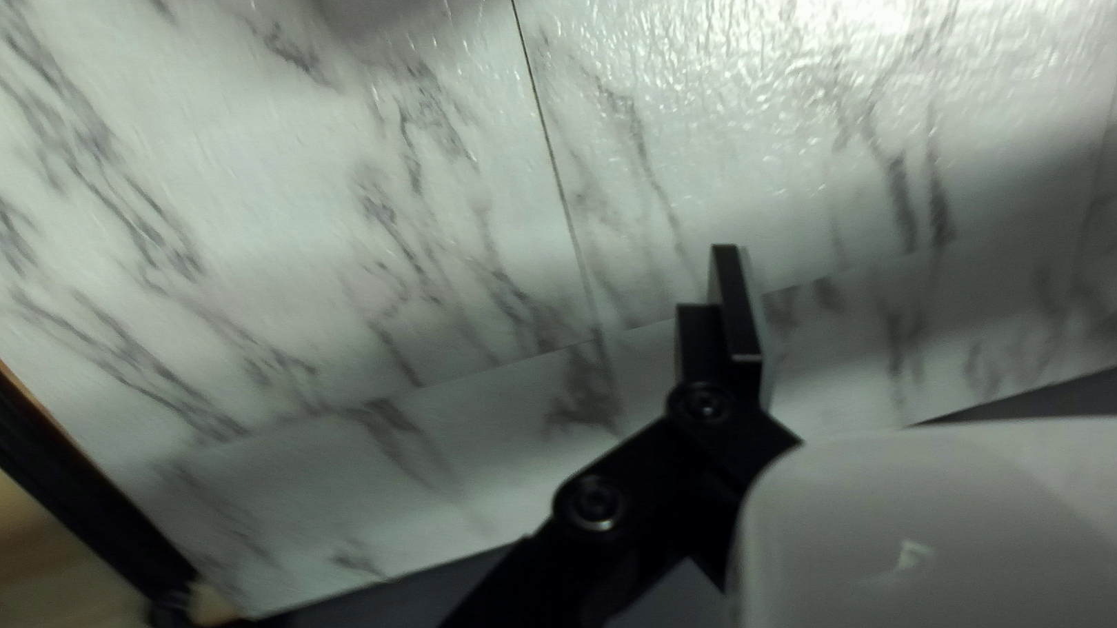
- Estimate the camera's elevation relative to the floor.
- roughly 319 mm
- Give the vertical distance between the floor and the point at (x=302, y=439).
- roughly 0 mm
